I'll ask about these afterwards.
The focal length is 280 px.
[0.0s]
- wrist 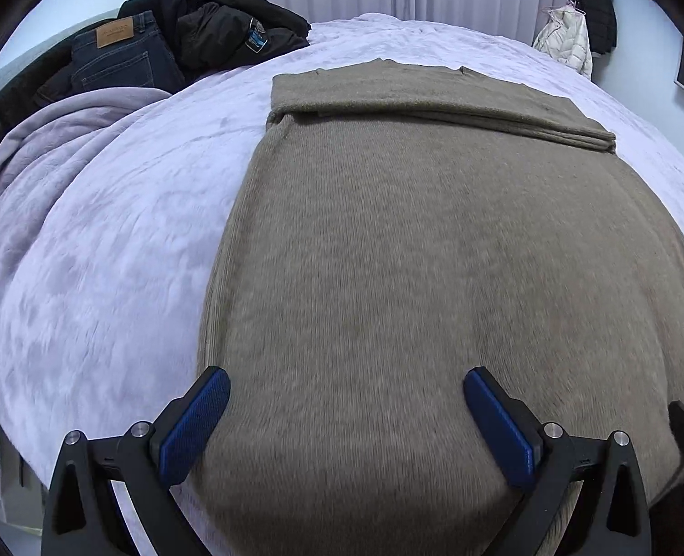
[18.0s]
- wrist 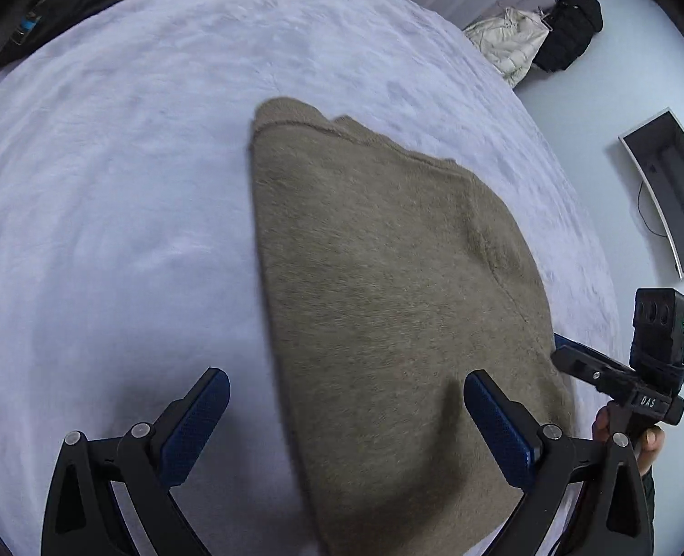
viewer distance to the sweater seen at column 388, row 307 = 125 mm
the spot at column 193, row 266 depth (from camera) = 116 mm
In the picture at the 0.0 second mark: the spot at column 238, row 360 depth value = 102 mm
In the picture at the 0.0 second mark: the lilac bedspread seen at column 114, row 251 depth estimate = 147 mm
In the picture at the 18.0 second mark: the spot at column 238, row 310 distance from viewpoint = 121 mm
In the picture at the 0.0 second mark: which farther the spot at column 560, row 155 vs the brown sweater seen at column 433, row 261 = the spot at column 560, row 155
